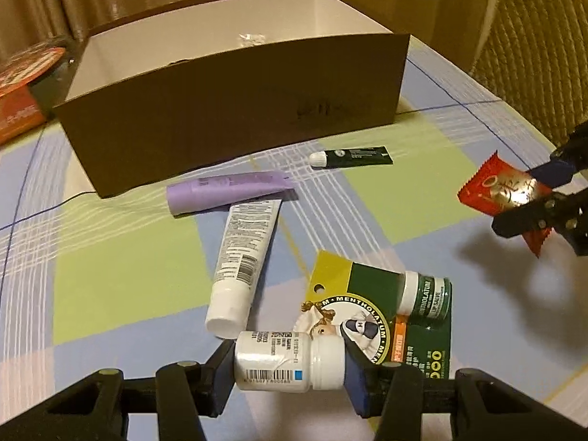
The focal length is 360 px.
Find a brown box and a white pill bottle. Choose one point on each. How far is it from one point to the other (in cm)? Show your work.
Brown box: pixel (166, 97), depth ≈ 27.0 cm
White pill bottle: pixel (269, 361), depth ≈ 14.0 cm
Gap in the image plane ≈ 20.6 cm
Depth gap = 27.0 - 14.0 = 13.0 cm
Distance = √(gap in the image plane² + depth gap²) = √(20.6² + 13.0²) = 24.4 cm
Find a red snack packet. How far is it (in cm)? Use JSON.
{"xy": [499, 188], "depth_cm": 20.2}
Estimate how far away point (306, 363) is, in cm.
14.0
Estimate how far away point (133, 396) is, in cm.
9.2
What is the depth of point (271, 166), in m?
0.344
